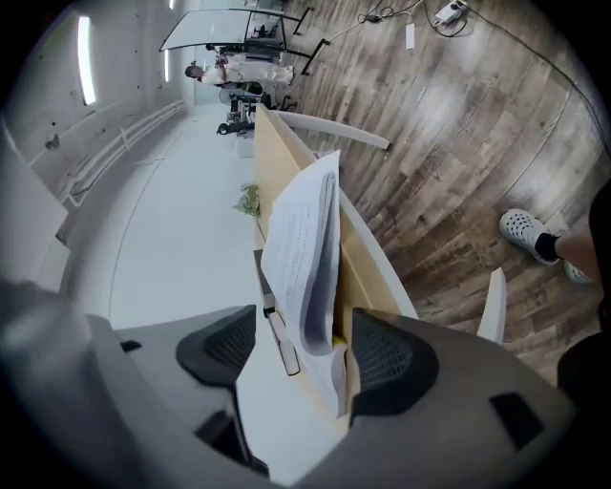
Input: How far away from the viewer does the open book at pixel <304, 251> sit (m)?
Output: Roughly 0.122 meters from the viewpoint.
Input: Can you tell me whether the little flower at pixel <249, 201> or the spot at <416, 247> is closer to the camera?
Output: The nearer one is the little flower at pixel <249, 201>.
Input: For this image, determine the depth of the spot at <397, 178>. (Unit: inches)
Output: Close to 28.8 inches.
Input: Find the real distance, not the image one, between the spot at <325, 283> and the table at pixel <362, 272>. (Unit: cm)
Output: They're about 3.0 centimeters apart.
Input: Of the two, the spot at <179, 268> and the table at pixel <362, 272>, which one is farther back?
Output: The spot at <179, 268> sits farther back.
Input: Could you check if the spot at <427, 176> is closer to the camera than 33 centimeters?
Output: no
